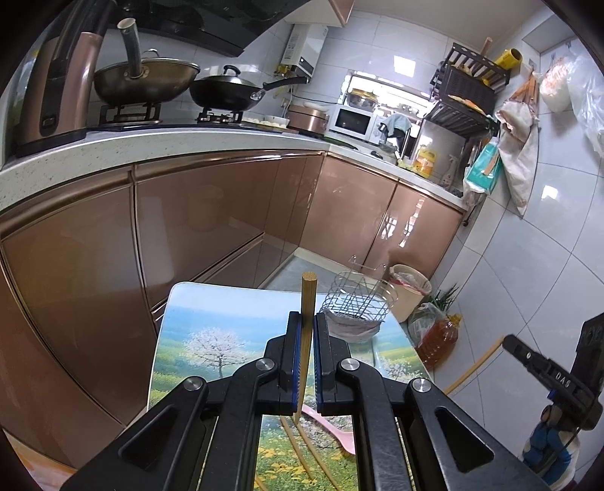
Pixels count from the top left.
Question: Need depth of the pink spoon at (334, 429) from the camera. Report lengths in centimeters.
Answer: roughly 30.7 cm

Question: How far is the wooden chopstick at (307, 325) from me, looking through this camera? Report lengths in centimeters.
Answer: roughly 11.5 cm

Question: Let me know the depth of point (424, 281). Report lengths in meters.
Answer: roughly 1.256 m

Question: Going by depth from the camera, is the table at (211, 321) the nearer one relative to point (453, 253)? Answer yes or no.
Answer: yes

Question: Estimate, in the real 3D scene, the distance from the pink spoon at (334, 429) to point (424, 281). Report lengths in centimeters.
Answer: roughly 116.3 cm

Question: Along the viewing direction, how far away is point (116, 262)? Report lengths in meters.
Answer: roughly 0.303 m

